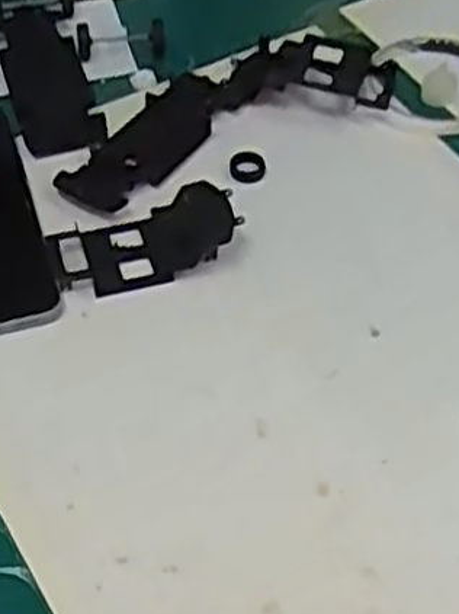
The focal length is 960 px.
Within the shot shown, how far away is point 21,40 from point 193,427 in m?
0.304

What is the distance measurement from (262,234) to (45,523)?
0.636 ft

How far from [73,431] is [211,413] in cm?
6.5

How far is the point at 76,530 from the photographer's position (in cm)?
40.3

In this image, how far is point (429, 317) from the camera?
0.493 m

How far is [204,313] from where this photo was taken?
48.8 cm

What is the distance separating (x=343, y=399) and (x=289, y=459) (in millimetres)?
43

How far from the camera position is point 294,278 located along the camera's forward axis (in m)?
0.499

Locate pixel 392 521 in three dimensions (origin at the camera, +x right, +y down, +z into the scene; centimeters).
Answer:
(7.2, 9.4, 41.4)

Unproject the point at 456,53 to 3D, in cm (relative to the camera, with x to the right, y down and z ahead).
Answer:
(13.5, -14.7, 61.8)

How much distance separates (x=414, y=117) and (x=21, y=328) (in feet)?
0.863

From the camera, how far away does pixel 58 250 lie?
1.667 ft

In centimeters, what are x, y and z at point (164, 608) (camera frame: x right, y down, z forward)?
(-2.7, 12.5, 38.2)

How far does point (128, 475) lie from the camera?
0.425 metres

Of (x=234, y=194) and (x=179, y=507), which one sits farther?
(x=234, y=194)

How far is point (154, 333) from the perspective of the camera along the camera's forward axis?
0.478m

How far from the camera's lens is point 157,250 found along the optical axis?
20.10 inches

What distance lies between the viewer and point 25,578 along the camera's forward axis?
0.388m

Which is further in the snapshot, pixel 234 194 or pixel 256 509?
pixel 234 194

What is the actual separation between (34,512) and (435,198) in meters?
0.282
